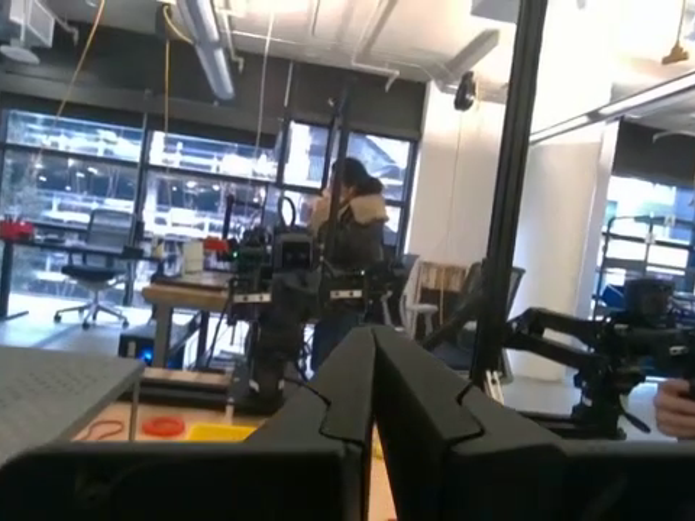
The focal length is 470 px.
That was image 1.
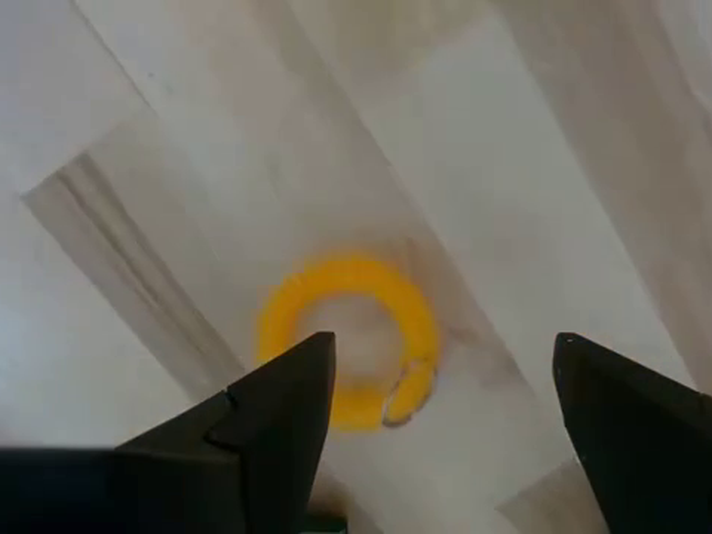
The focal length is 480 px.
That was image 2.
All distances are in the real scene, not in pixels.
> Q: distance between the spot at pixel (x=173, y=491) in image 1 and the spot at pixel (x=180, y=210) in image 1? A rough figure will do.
4.6 meters
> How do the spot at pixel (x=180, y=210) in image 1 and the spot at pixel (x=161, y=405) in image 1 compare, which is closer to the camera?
the spot at pixel (x=161, y=405) in image 1
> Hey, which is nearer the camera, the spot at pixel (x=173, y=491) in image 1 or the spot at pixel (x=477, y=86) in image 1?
the spot at pixel (x=173, y=491) in image 1
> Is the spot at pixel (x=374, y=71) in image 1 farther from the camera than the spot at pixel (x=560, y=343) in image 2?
yes
